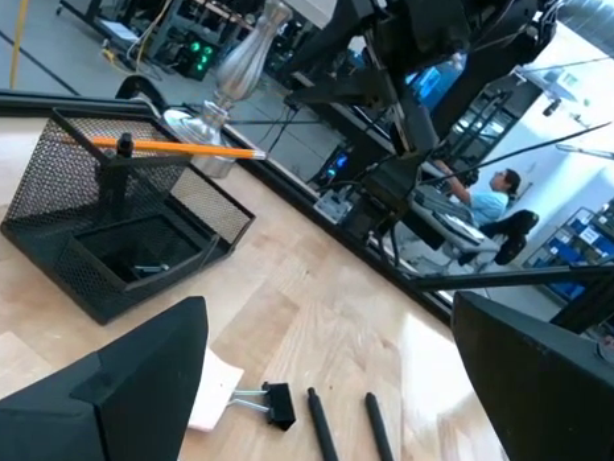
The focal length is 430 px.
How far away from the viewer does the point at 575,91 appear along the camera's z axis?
4097 mm

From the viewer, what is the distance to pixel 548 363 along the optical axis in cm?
7.4

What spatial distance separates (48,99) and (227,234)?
244 mm

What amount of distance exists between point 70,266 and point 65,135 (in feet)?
0.28

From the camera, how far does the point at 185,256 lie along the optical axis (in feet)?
1.21

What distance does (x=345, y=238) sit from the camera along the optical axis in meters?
0.73

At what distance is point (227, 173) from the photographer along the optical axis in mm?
647

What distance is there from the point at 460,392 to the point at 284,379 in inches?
11.90

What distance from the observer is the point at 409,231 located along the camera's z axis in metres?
1.20

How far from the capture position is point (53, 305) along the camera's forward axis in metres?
0.27

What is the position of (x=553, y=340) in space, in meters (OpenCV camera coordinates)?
(0.044, 0.020, 0.077)

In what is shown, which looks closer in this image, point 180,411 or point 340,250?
point 180,411

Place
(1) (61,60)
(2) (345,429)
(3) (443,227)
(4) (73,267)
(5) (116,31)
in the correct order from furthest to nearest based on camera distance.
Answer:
(5) (116,31) > (1) (61,60) > (3) (443,227) > (2) (345,429) > (4) (73,267)

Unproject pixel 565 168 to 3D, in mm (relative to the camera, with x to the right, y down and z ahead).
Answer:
(2440, -585, 4132)

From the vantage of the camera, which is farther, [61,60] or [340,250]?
[61,60]

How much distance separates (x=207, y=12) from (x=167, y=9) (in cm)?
40.6

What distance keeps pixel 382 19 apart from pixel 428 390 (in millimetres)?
398

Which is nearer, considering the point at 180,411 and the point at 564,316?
the point at 180,411

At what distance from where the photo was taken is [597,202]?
161.20 inches

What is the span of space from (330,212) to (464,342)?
650 millimetres

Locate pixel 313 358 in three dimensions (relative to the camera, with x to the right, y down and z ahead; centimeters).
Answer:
(0.6, 12.2, 40.7)

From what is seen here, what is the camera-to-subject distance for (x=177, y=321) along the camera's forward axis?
0.286ft

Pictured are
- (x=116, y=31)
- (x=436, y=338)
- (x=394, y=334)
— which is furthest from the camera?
(x=116, y=31)
